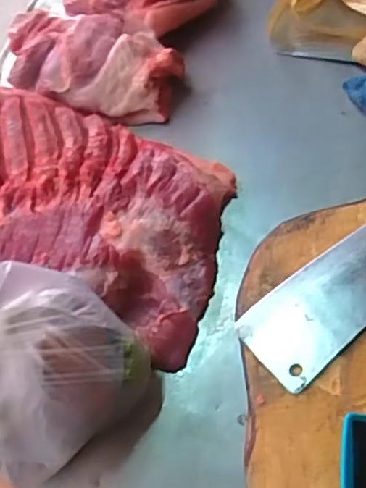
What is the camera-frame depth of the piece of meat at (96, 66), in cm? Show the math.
Edges: (13, 22), (183, 76)
Physical size parallel to the image plane ≈ 24.7 cm
Apparent size = √((183 − 13)² + (76 − 22)²) = 178 px
Focal length ≈ 570 px
Depth = focal length × physical size / apparent size = 570 × 24.7 / 178 = 79.1 cm
